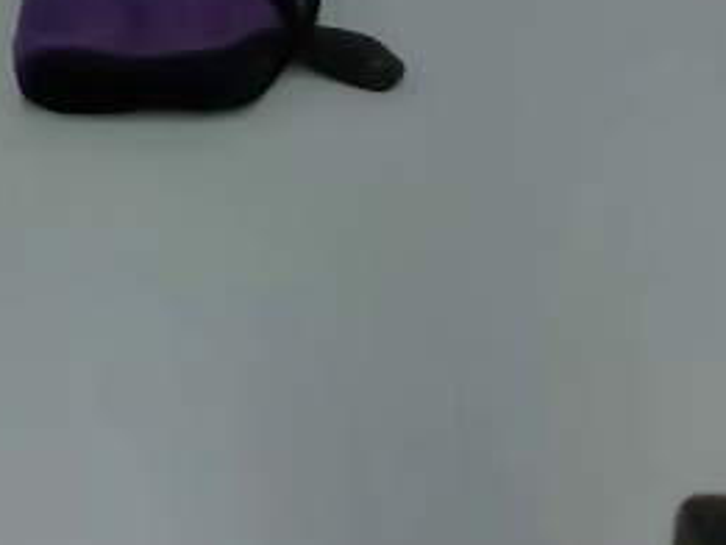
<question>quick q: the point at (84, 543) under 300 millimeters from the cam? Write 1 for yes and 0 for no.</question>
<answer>0</answer>
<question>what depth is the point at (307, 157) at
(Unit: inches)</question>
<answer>22.2 inches</answer>
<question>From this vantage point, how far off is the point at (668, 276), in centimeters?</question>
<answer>55.4 centimeters</answer>
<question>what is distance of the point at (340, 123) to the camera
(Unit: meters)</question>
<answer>0.572 meters</answer>
